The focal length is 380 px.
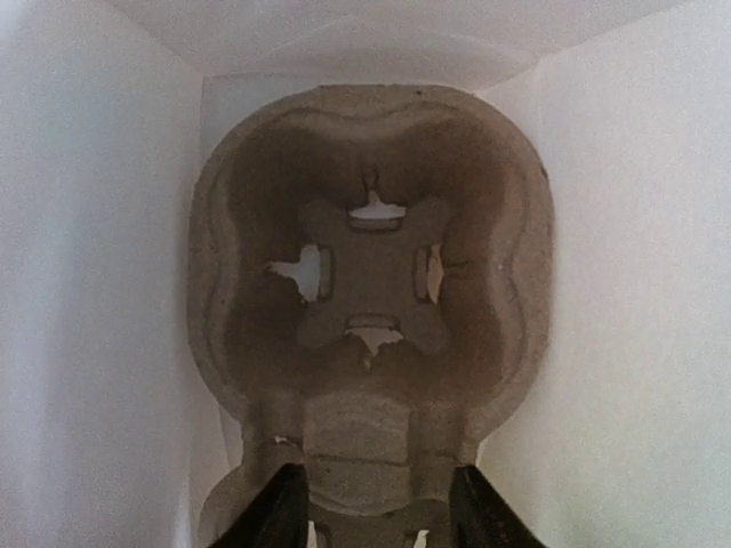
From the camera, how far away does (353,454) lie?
0.089m

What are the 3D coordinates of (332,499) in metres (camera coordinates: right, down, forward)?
(-0.011, 0.054, 0.086)

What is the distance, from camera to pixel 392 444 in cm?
9.0

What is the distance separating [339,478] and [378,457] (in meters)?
0.011

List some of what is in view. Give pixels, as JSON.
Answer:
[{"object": "moulded pulp cup carrier", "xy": [371, 287]}]

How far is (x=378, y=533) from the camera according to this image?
0.288ft

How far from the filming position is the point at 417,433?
0.091 meters

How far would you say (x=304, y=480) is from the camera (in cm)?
8.7

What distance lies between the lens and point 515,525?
0.062 metres

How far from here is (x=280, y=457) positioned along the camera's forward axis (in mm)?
89

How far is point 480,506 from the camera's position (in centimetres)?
7.0

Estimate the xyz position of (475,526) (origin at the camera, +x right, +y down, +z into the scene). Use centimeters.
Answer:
(2.2, 5.2, 7.0)
